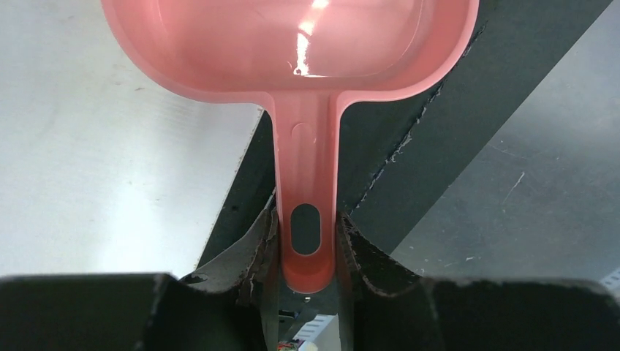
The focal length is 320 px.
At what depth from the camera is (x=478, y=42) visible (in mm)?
196

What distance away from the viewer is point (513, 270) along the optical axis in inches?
14.77

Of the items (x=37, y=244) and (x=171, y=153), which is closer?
(x=171, y=153)

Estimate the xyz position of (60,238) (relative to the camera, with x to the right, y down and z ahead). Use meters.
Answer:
(-0.188, 0.041, 0.230)

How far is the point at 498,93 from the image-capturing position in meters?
0.220

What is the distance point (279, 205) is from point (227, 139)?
0.318 feet

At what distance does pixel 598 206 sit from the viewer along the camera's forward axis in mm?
326

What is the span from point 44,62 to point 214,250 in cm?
17.1

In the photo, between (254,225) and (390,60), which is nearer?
(254,225)

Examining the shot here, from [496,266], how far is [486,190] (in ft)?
0.432

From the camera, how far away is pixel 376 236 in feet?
0.952

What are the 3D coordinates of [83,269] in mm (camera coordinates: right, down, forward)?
(-188, 70, 253)

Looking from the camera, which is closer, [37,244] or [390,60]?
[390,60]

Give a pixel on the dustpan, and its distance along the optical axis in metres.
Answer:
[292, 44], 0.133 metres

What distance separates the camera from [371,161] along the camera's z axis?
0.240 metres

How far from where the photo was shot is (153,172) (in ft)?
0.693

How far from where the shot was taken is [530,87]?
222mm

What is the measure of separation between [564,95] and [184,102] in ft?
0.863
